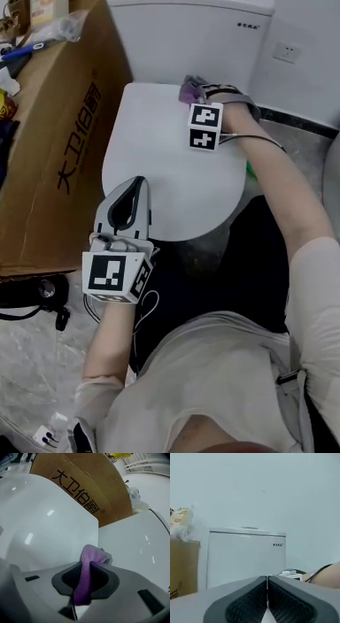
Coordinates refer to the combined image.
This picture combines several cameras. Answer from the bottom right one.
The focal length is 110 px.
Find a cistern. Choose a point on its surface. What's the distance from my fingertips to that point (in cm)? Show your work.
Where the fingertips would meet: at (274, 575), depth: about 11.0 cm
Cistern: at (246, 555), depth: about 45.9 cm
Forward = object depth - fingertip depth = 45.9 - 11.0 = 34.9 cm
Right of the fingertips: about -9.5 cm
Down from the fingertips: about 7.8 cm
Straight-line distance = sqrt(forward^2 + right^2 + down^2) = sqrt(34.9^2 + (-9.5)^2 + 7.8^2) = 37.0 cm
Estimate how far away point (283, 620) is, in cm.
8.0
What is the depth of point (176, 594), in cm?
30.0
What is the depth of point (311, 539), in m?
0.83
